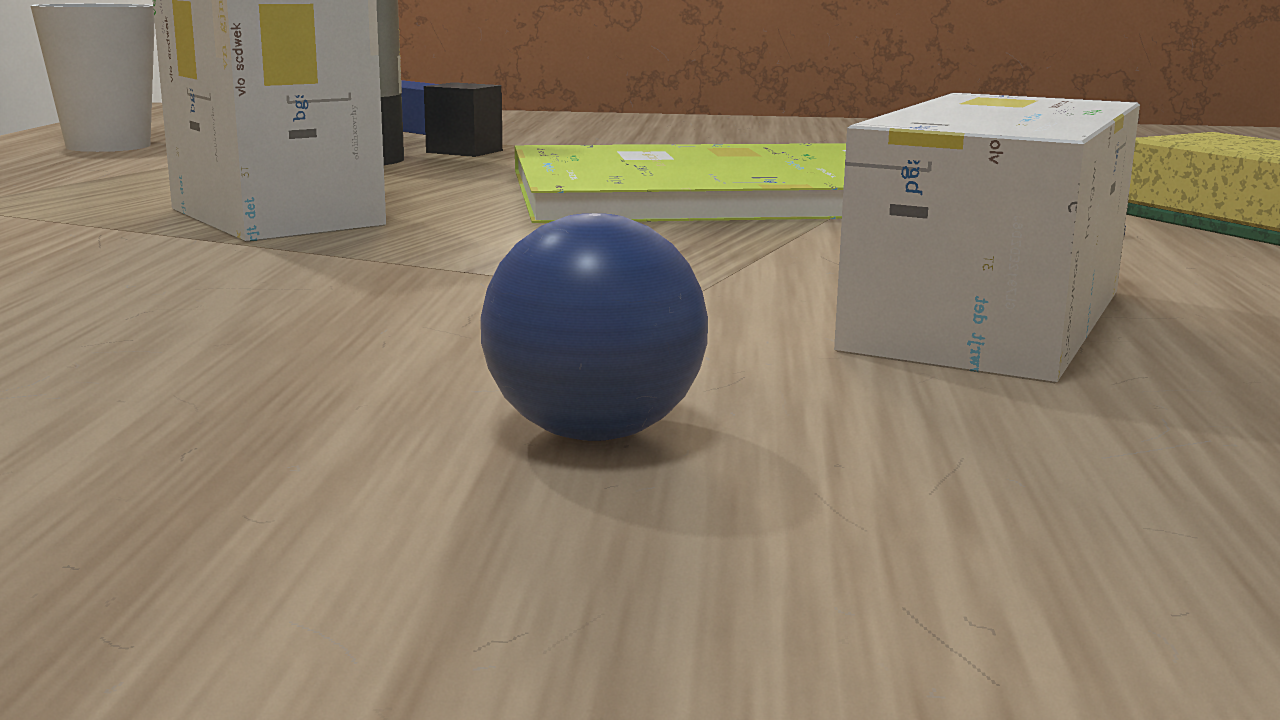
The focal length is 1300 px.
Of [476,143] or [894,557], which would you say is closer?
[894,557]

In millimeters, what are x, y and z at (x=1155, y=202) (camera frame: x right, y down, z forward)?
(250, -76, 629)

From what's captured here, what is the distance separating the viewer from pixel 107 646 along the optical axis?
22.7cm

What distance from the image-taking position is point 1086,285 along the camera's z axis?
406mm

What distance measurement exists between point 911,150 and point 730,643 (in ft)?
0.646

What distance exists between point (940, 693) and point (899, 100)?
0.999 metres

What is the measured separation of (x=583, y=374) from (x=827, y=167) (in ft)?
1.356

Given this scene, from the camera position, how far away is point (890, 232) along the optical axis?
0.389 m

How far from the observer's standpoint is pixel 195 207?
23.49 inches

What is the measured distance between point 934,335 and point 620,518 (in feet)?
0.489

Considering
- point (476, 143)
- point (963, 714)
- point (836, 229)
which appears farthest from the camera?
point (476, 143)

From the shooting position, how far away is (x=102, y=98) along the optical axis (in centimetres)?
80.0

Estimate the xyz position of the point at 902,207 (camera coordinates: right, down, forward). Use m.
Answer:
(0.078, -0.045, 0.385)

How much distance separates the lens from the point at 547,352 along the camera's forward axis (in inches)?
11.78

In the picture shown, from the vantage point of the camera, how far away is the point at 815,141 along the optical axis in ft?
2.971

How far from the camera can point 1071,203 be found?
0.363m

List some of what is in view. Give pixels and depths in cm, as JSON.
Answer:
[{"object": "book", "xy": [683, 181], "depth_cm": 63.2}, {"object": "box", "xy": [983, 231], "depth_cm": 37.6}]

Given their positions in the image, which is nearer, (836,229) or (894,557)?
(894,557)
